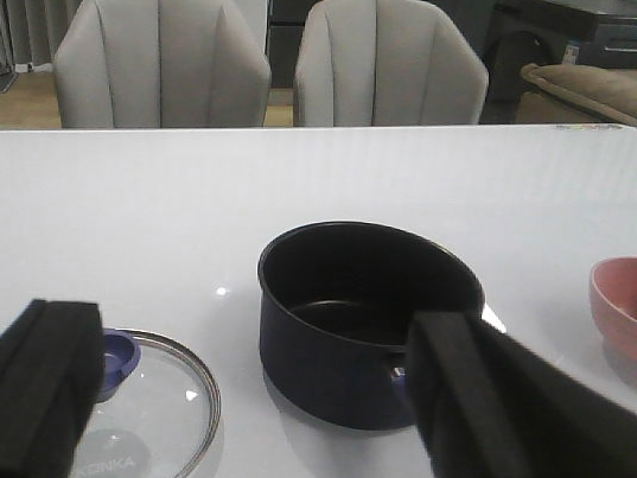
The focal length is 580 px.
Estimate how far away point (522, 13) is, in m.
2.181
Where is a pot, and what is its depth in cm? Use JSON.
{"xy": [345, 285], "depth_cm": 53.7}
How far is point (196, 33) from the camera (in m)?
1.360
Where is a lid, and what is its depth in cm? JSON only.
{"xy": [151, 433], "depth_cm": 41.0}
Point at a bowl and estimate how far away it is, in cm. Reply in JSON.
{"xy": [615, 275], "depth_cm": 53.5}
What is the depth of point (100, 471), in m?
0.382
